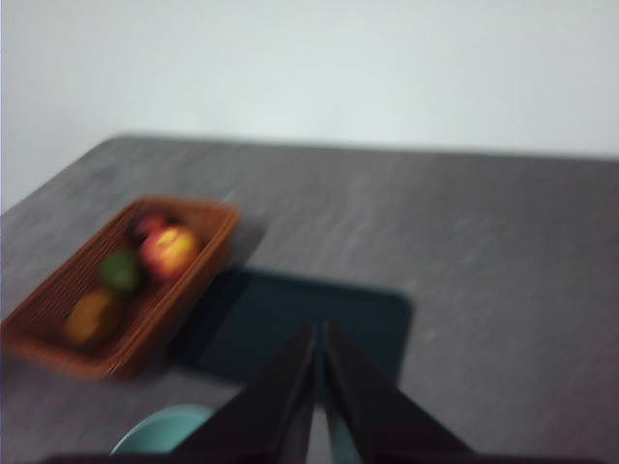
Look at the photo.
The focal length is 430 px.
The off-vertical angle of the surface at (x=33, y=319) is 19 deg.
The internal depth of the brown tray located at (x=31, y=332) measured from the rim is 6 centimeters.
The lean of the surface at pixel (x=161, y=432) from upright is 8 deg.
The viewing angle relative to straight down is 50 deg.
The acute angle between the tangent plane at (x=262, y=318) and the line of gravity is 89 deg.
